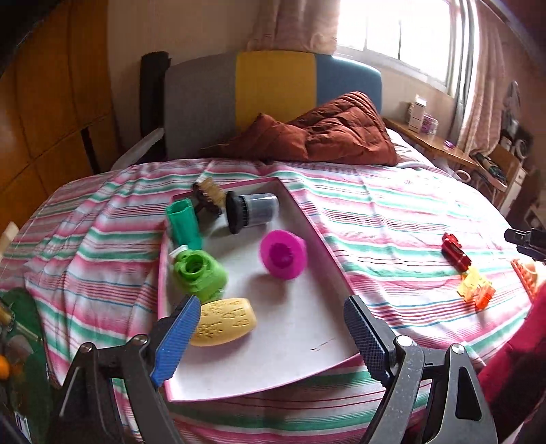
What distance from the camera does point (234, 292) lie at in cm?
22.6

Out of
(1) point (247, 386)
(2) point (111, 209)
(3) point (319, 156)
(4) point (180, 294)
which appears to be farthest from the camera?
(3) point (319, 156)

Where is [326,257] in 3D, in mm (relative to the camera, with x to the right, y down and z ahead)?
(64, 21, 237)

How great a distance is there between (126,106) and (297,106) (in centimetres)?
110.6

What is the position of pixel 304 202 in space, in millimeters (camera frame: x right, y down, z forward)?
(55, -60, 339)

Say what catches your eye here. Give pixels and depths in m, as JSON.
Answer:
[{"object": "pink-rimmed white tray", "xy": [300, 338], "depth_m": 0.189}]

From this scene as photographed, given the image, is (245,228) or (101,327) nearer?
(101,327)

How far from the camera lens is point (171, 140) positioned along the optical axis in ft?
2.95

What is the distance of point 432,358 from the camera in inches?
2.18

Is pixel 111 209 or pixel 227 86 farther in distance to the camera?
pixel 227 86

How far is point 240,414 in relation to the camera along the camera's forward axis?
5.35 inches

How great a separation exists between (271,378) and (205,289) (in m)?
0.10

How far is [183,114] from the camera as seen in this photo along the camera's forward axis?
827mm

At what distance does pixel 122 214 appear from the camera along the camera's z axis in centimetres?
33.4

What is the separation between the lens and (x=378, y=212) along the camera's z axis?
1.132 feet

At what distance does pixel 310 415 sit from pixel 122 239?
36.0 cm

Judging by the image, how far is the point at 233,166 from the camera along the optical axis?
1.466 ft

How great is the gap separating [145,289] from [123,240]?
13.3 centimetres
